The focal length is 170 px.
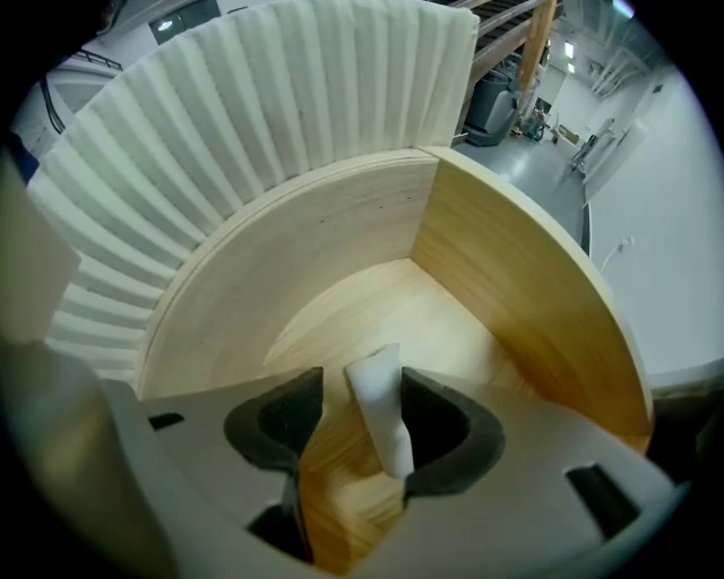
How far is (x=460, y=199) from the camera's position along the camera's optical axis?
3.17 inches

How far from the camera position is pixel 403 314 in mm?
144

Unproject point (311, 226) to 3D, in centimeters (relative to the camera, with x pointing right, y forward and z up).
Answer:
(-2.7, 8.8, 3.3)

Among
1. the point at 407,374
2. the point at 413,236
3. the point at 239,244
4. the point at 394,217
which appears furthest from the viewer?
the point at 413,236

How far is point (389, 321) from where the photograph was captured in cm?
14.3

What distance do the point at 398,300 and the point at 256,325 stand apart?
0.115 metres

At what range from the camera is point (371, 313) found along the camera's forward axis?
14.7 cm

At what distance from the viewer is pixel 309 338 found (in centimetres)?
14.1

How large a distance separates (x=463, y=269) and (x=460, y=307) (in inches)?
1.70

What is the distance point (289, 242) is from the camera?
0.086 meters

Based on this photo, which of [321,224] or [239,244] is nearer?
[239,244]

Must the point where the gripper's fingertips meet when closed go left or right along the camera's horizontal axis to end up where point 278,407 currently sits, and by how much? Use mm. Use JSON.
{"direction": "left", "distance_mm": 25}

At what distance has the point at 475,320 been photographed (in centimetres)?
13.5

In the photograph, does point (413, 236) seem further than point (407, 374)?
Yes

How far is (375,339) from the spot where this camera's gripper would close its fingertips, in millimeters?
37

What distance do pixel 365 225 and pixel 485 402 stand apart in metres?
0.188

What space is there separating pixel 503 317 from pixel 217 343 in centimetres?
19.6

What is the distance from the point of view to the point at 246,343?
10.5 centimetres

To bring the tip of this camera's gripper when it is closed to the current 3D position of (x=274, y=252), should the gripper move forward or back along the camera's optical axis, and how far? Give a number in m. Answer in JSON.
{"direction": "back", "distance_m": 0.022}

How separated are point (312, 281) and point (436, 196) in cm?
10.5

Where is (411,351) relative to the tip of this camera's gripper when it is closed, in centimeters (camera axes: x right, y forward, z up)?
(4.8, 2.6, 0.0)

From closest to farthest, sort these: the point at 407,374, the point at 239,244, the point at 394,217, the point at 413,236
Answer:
the point at 239,244
the point at 407,374
the point at 394,217
the point at 413,236

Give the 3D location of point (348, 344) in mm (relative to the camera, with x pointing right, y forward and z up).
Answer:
(-11, 138, -49)

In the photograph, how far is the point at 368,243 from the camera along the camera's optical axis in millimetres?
128

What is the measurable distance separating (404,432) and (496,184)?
161mm

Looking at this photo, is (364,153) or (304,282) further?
(304,282)

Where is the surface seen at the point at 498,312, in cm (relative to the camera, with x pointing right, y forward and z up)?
(10.4, 10.9, -2.0)
